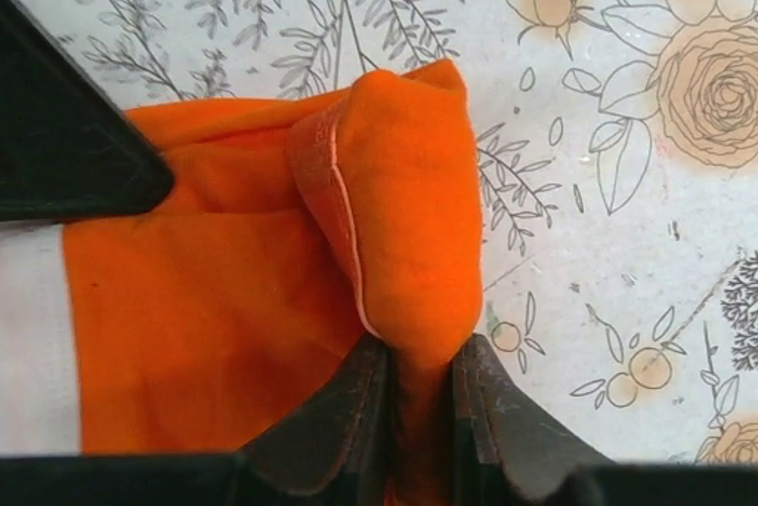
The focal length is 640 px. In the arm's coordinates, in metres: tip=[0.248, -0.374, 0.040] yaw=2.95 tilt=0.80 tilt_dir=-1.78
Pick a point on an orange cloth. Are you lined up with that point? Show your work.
Orange cloth: at (277, 258)
Spot straight below the gripper: (429, 348)
Offset right in the picture ≈ -0.038 m
Offset up in the picture ≈ 0.020 m
Picture right, in the arm's axes = (cos(yaw), sin(yaw)) = (cos(2.95), sin(2.95)) = (-0.982, 0.190)
Picture up, in the arm's axes = (-sin(yaw), cos(yaw)) = (-0.190, -0.982)
Move = offset right × picture right + offset up × picture up = -0.038 × (-0.982, 0.190) + 0.020 × (-0.190, -0.982) = (0.034, -0.027) m
Goal = tip + move = (0.248, -0.374) + (0.034, -0.027) = (0.282, -0.401) m
Distance to move = √(0.034² + (-0.027)²) = 0.043 m
Lined up (within 0.02 m)? 0.043 ≥ 0.02, so no
